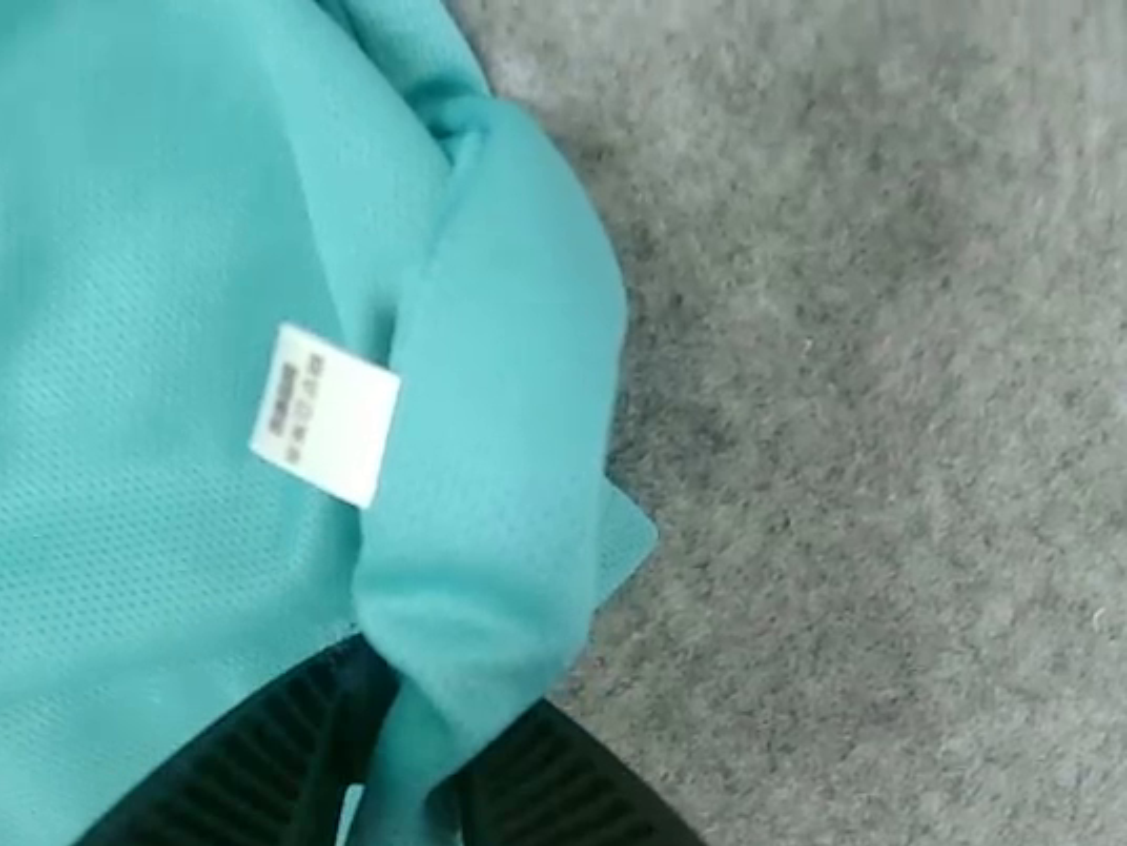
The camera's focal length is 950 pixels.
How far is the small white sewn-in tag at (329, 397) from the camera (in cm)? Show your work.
Real size ≈ 1.8 cm
Opposite edges: (308, 482), (342, 349)
Size in the image = √((342 − 308)² + (482 − 349)²) = 137 px
Depth = focal length × real size / size in the image = 950 × 1.8 / 137 = 12.5 cm
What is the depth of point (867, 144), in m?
0.160
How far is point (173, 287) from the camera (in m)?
0.128
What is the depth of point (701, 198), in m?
0.154
